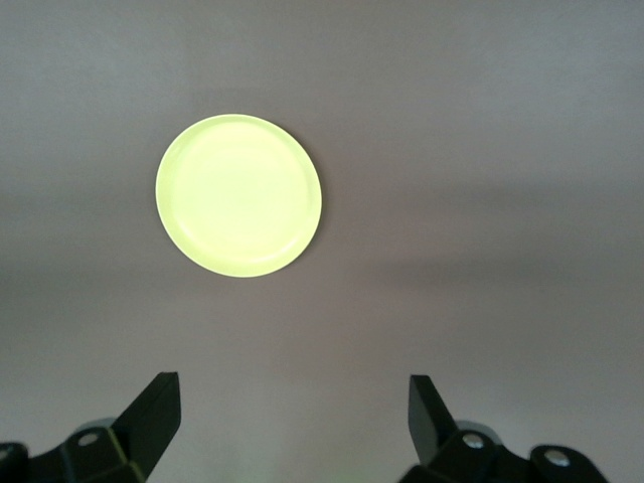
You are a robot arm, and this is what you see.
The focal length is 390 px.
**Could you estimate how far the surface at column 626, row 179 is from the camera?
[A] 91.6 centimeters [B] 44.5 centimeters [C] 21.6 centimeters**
B

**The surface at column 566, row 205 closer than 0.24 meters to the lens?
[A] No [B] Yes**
A

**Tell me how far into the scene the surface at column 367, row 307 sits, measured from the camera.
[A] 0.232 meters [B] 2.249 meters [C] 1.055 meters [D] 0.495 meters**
D

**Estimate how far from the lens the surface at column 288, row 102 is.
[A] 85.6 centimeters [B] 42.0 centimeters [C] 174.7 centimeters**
B

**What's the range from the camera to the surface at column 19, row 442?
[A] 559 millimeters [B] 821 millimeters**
A

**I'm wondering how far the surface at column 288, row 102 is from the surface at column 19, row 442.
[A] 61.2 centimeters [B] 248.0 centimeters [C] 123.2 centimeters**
A

